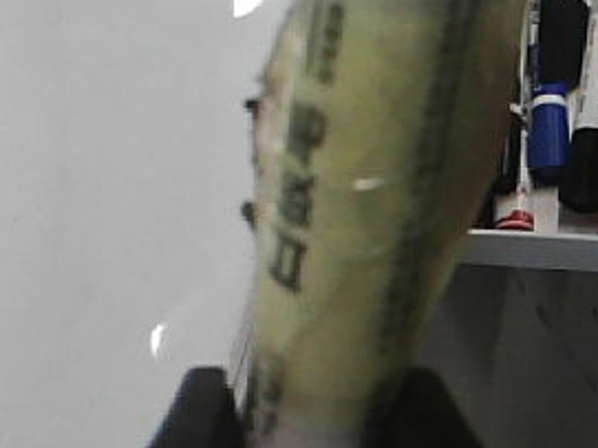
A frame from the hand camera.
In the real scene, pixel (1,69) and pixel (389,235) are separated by 176 mm, point to point.
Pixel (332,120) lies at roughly 83 mm from the camera.
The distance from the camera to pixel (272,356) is 98 mm.
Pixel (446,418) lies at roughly 102 mm from the camera.
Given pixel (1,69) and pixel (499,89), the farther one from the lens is pixel (1,69).
